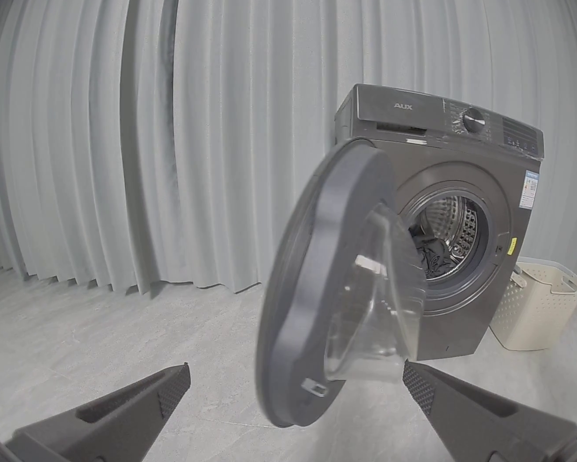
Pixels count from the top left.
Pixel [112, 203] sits 87 cm from the camera.
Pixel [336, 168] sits 22 cm from the camera.
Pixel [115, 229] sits 91 cm from the camera.
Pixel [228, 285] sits 115 cm from the camera.
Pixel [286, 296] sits 18 cm from the camera.
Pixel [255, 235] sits 111 cm from the camera.
